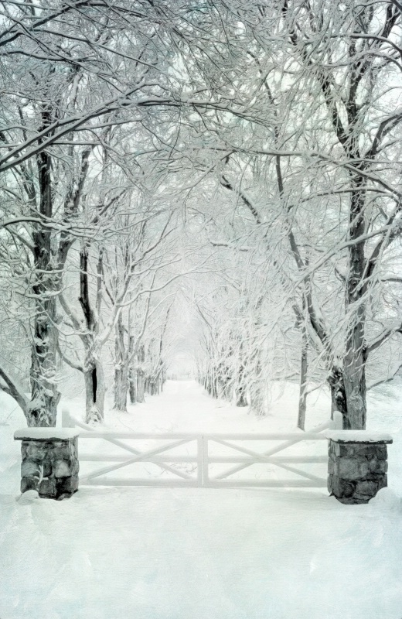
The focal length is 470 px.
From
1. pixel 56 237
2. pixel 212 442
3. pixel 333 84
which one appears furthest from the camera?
pixel 212 442

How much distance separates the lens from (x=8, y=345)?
12758 mm

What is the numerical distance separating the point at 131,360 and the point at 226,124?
14.8 metres

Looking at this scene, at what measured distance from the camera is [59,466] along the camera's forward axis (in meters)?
5.80

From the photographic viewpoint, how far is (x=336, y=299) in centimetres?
809

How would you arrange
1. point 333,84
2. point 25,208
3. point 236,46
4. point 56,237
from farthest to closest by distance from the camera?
1. point 56,237
2. point 25,208
3. point 333,84
4. point 236,46

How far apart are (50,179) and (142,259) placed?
496cm

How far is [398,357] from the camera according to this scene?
10.2 meters

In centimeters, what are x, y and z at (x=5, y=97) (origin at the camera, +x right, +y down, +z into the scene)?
(-239, -259, 576)

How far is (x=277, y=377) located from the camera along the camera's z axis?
854 cm

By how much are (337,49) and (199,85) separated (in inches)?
75.5

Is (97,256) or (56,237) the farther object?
(97,256)

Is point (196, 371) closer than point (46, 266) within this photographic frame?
No

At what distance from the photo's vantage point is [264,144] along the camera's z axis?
21.7 ft

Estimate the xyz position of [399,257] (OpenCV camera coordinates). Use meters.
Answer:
(2.75, -0.72, 6.55)

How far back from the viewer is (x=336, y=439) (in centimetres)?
580

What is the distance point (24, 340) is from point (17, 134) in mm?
5681

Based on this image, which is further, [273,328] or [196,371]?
[196,371]

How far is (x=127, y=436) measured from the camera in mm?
6480

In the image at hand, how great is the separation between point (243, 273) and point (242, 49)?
3110mm

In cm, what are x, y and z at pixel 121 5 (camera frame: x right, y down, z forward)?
(-68, -259, 403)

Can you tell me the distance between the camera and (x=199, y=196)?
821 cm

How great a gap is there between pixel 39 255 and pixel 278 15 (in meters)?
5.78
